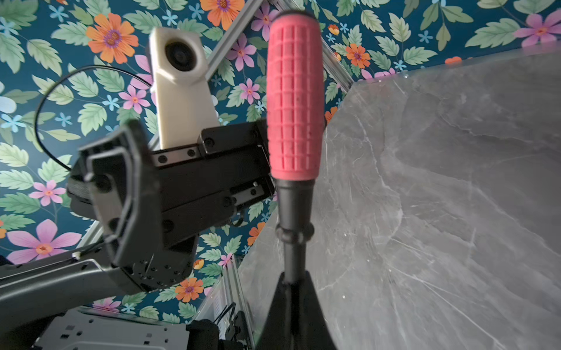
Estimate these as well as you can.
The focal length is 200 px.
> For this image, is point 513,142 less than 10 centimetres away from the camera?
no
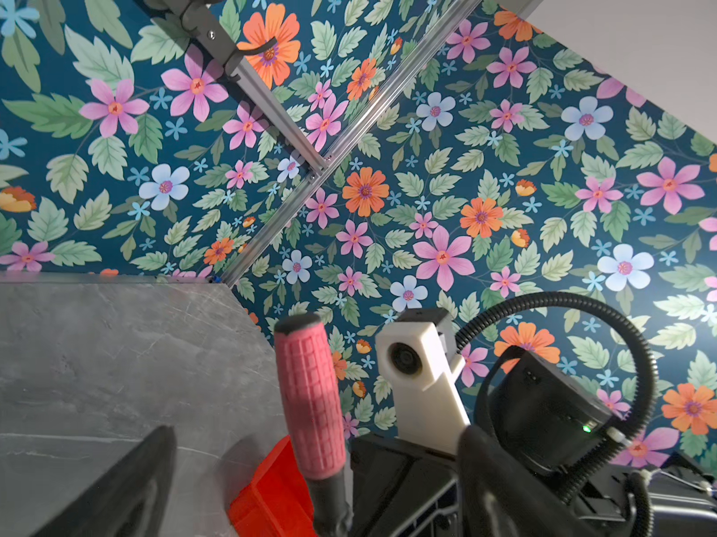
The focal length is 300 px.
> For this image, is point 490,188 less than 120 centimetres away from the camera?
yes
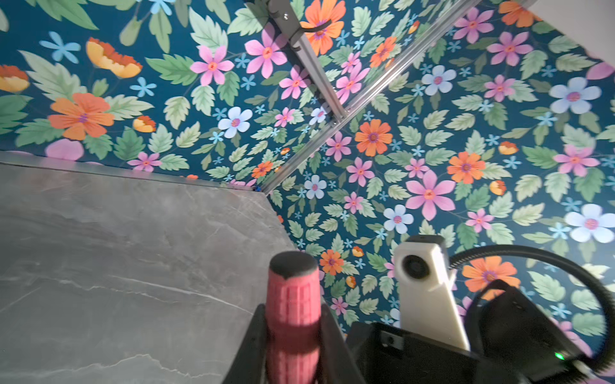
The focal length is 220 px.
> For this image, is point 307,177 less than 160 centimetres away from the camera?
yes
